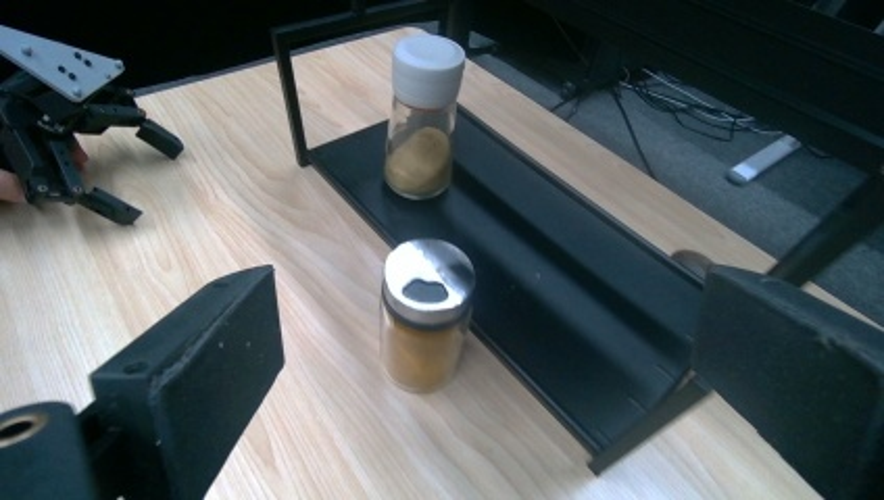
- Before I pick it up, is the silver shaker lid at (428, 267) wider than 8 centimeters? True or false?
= false
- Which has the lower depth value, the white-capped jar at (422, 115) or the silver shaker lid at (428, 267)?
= silver shaker lid
